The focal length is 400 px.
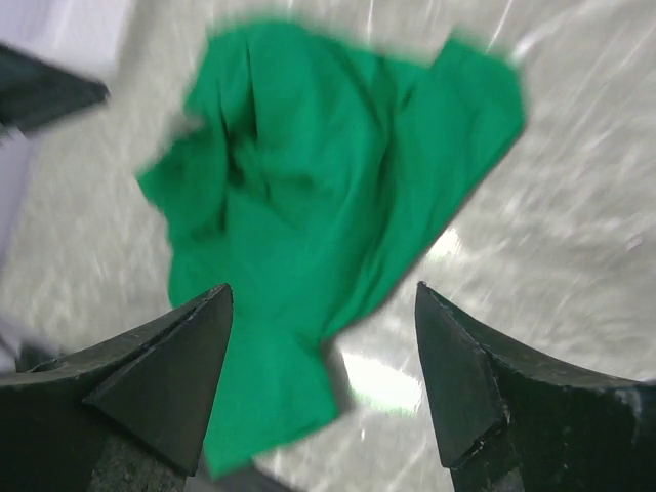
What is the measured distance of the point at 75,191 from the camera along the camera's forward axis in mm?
620

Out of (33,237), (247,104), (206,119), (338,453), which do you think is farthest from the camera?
(33,237)

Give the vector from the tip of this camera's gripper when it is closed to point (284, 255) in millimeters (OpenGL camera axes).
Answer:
(-46, 7, -253)

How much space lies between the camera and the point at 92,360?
0.08 m

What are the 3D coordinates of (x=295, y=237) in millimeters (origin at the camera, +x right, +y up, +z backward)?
(-41, 7, -412)

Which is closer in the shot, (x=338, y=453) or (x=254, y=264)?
(x=338, y=453)

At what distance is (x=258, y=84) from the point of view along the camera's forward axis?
39.2 cm

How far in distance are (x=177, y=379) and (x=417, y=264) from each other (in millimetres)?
283

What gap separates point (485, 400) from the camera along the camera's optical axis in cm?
7.7

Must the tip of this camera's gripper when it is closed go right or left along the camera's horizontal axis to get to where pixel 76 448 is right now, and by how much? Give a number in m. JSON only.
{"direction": "left", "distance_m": 0.036}

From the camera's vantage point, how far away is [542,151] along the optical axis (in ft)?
1.07

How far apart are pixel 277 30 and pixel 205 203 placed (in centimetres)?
19.6

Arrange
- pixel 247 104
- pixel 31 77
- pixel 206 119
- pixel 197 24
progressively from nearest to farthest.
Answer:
1. pixel 31 77
2. pixel 247 104
3. pixel 206 119
4. pixel 197 24

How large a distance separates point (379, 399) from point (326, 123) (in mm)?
253

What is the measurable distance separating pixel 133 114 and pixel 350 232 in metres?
0.42

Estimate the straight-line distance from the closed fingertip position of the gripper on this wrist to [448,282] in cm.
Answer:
22.0

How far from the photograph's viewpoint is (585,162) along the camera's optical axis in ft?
1.02

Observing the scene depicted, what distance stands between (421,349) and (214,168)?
37.4 centimetres

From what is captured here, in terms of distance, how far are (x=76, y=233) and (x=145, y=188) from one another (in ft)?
0.62

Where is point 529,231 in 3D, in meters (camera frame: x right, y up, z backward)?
(0.155, 0.011, -0.322)

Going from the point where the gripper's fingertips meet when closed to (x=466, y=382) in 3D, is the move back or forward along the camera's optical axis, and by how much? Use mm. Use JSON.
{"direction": "back", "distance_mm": 62}

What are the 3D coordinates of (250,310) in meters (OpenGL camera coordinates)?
(-0.087, -0.067, -0.410)

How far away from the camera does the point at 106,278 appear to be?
0.55 metres

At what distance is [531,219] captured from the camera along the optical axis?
1.057 feet

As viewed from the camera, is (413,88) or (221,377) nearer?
(413,88)

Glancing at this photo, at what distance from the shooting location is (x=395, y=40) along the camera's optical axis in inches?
16.01

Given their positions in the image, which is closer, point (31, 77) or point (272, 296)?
point (31, 77)
